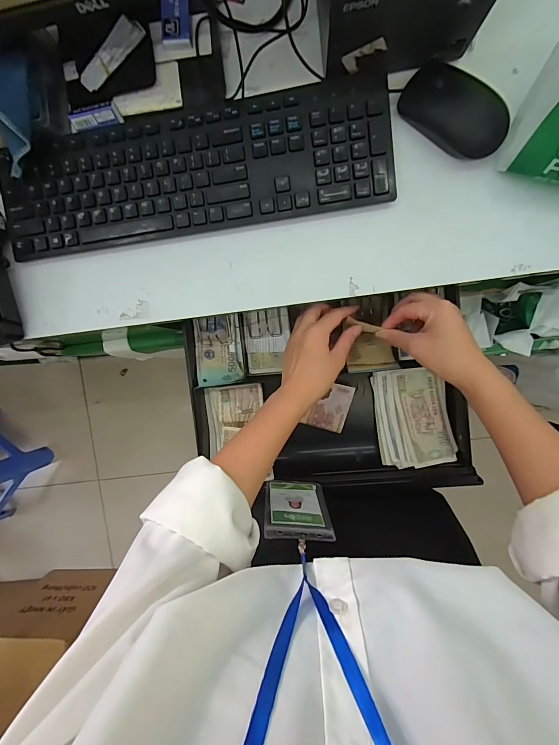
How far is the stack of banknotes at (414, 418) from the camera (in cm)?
46.2
